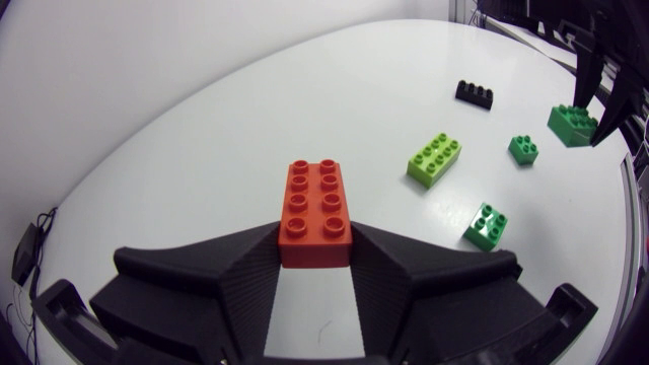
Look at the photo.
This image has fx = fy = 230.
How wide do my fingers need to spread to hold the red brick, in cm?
3.1
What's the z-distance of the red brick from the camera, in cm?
10.7
